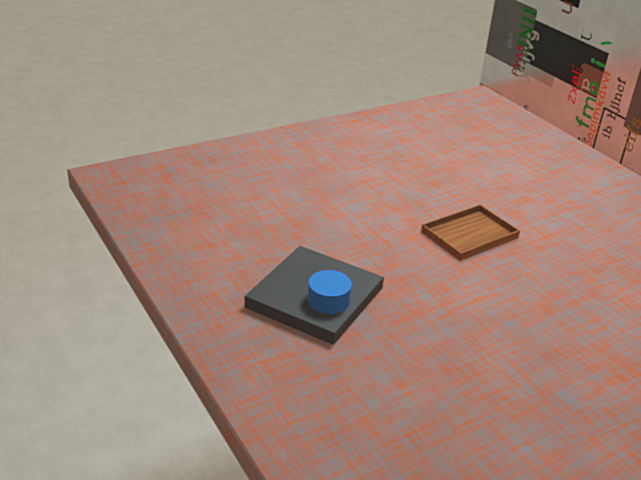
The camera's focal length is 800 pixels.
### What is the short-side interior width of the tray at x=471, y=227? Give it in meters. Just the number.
0.066

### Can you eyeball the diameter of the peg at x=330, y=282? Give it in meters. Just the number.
0.043

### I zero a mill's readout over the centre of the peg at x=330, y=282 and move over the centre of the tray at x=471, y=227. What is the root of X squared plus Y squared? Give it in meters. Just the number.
0.235

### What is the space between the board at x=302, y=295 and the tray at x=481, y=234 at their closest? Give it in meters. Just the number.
0.109

